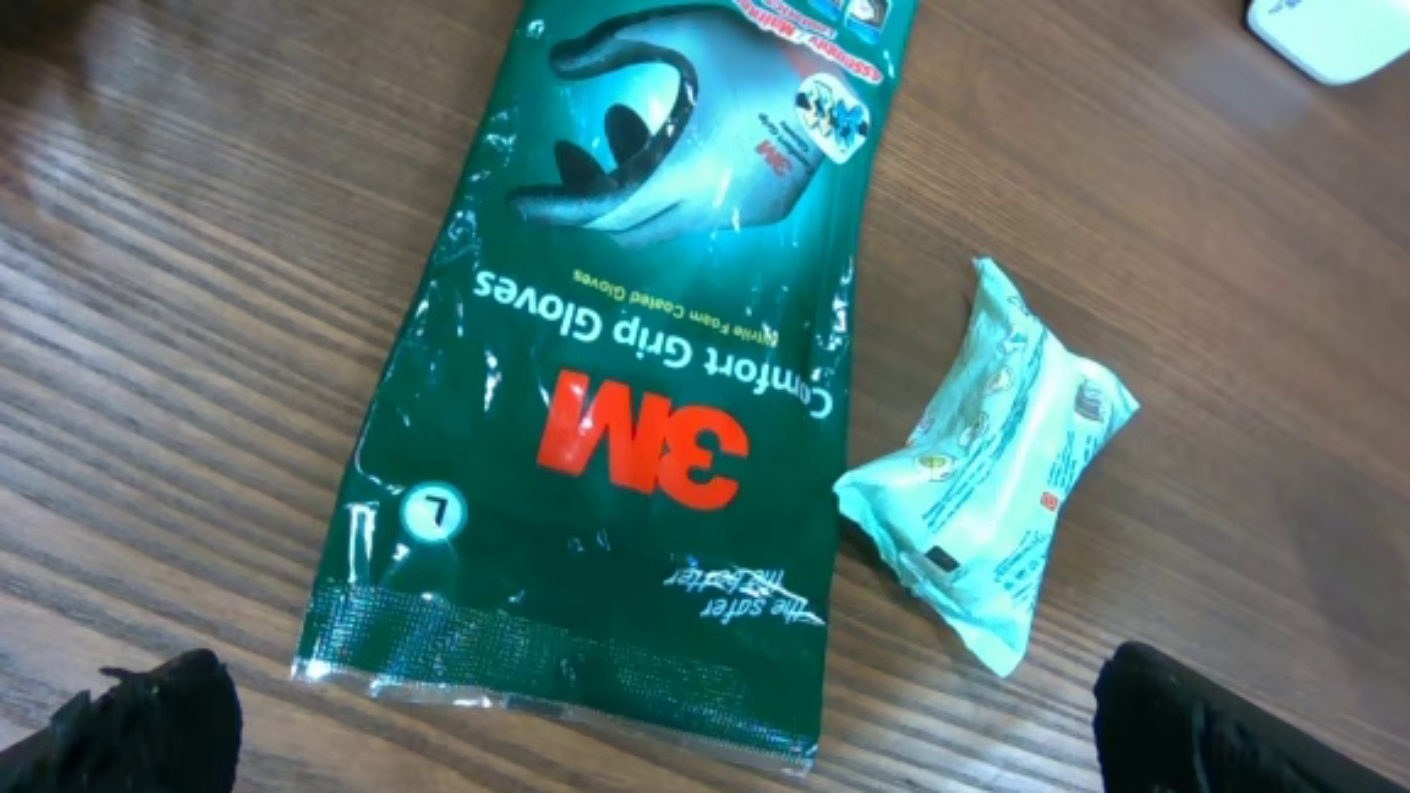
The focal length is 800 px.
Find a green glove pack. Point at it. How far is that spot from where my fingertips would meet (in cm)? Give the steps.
Where the fingertips would meet: at (676, 694), depth ≈ 9.5 cm
Green glove pack: at (576, 569), depth ≈ 21.0 cm
Forward = object depth - fingertip depth = 21.0 - 9.5 = 11.5 cm
Right of the fingertips ≈ -2.8 cm
Down from the fingertips ≈ 0.8 cm
Distance = sqrt(forward^2 + right^2 + down^2) = sqrt(11.5^2 + (-2.8)^2 + 0.8^2) = 11.9 cm
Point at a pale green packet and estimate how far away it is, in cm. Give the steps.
Location: (953, 500)
Edge pixels: (914, 594), (1068, 350)
Size in pixels = sqrt((1068 - 914)^2 + (594 - 350)^2) = 289 px
True size ≈ 9.6 cm
Depth = focal length * true size / size in pixels = 800 * 9.6 / 289 = 26.6 cm
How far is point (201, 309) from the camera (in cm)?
20.4
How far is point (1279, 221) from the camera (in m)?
0.40
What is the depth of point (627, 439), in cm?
22.2
